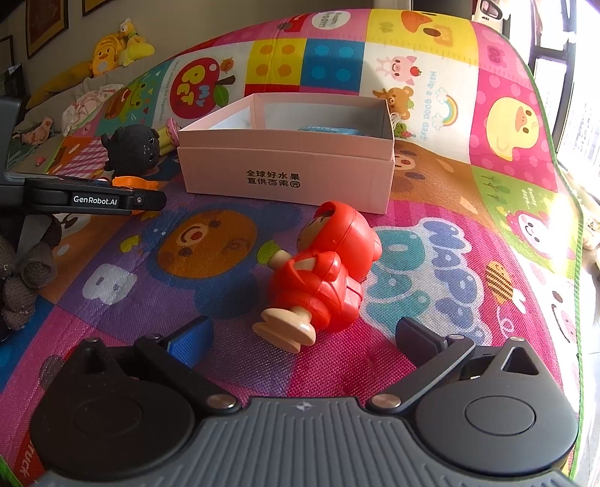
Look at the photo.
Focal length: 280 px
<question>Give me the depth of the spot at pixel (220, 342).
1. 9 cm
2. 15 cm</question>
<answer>2</answer>
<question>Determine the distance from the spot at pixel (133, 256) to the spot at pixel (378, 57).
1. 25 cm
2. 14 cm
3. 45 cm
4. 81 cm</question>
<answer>3</answer>
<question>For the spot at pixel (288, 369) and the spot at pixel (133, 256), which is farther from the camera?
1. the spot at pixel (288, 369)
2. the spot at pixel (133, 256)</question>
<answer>2</answer>
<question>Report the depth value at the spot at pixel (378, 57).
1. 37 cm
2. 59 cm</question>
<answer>1</answer>
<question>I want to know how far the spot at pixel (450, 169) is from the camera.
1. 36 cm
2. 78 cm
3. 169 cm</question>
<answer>1</answer>
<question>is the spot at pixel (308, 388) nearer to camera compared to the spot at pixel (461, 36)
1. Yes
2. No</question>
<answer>1</answer>
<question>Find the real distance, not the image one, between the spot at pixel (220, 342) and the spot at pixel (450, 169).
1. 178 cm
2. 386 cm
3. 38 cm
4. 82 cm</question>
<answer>3</answer>
